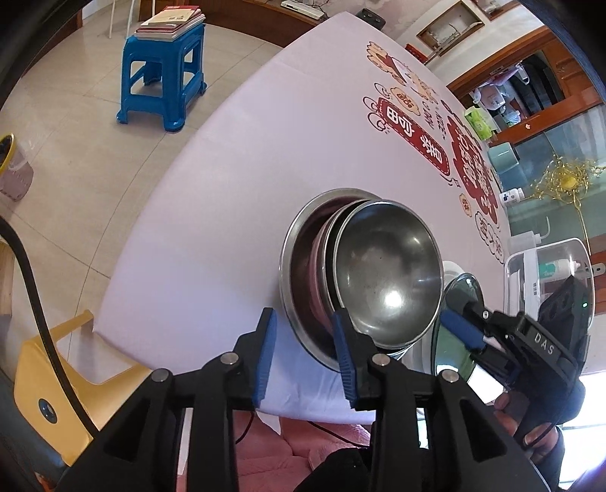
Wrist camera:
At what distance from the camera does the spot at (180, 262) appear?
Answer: 165 mm
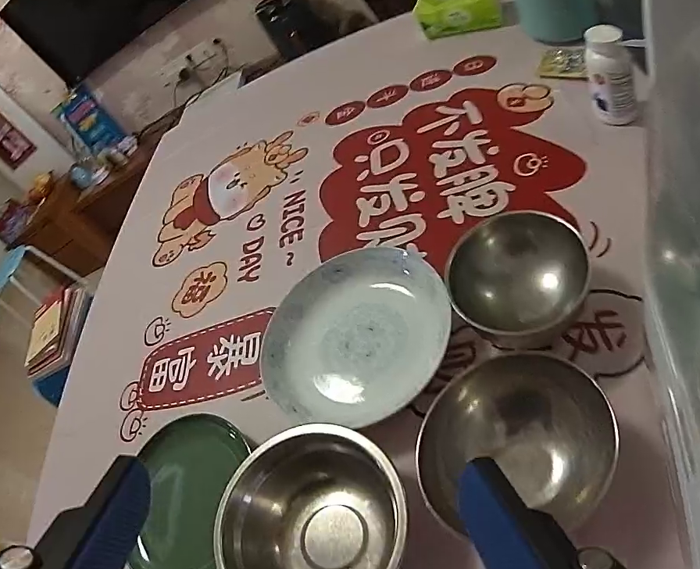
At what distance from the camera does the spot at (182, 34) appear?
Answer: 1968 mm
